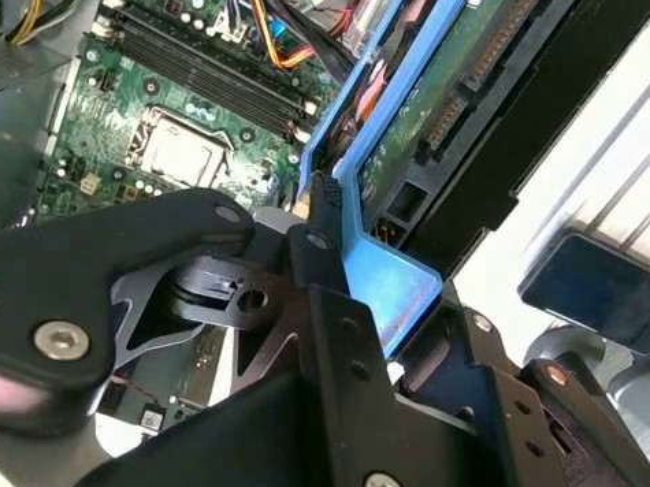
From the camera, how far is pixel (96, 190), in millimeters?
427 mm
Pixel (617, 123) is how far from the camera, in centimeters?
42.3 cm
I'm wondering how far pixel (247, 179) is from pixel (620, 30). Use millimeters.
337 mm
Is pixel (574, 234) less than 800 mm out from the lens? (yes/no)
yes
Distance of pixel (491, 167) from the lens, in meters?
0.125 m
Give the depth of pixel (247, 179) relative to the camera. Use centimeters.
42.4 cm
